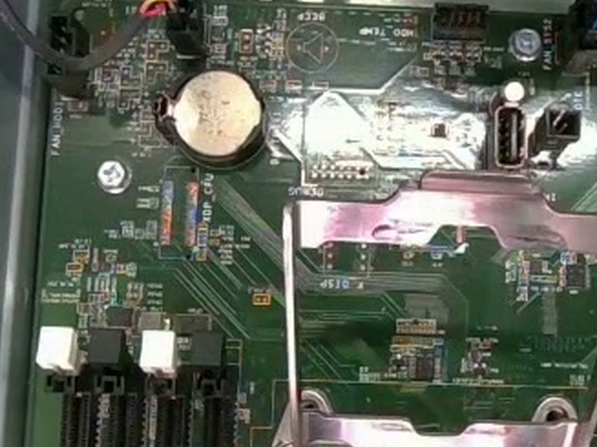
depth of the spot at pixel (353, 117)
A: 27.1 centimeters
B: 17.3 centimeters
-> B
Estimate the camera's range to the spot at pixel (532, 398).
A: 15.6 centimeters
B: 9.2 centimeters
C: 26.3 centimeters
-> A
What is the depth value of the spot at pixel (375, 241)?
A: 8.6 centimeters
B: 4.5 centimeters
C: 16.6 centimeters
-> C
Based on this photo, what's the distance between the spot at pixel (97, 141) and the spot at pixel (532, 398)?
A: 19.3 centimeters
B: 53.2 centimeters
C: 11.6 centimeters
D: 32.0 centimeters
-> C
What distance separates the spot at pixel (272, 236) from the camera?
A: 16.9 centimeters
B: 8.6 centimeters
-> A
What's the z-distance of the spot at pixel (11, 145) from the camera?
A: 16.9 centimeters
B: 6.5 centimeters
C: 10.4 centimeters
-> A
